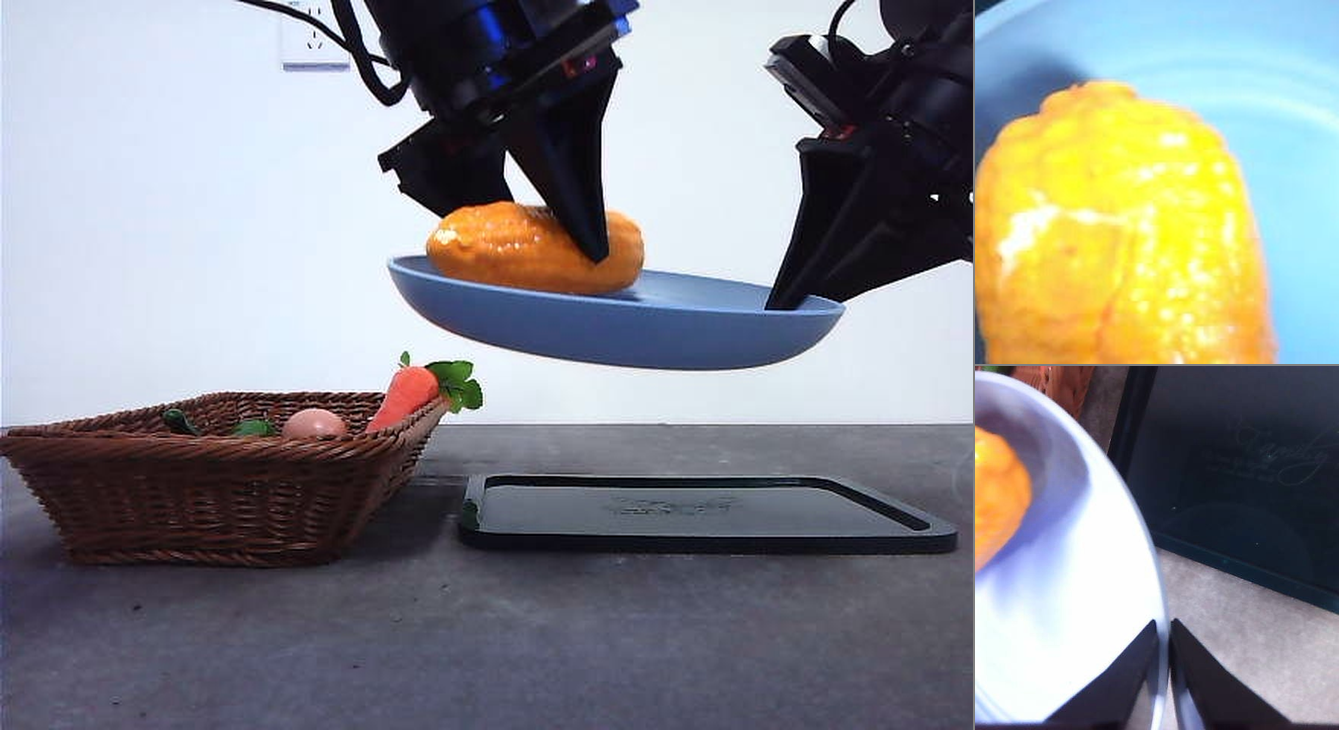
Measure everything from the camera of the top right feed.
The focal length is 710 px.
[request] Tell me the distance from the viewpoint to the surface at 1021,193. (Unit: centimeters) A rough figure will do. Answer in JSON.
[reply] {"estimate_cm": 9}
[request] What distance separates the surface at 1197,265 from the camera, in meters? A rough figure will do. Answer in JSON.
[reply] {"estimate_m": 0.09}
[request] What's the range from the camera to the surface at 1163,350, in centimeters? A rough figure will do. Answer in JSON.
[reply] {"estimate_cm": 9}
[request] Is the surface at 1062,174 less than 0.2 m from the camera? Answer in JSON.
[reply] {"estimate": true}
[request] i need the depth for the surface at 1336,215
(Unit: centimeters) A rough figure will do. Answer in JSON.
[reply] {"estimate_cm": 18}
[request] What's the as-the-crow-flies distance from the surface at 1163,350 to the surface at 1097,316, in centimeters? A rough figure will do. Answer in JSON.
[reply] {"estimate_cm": 1}
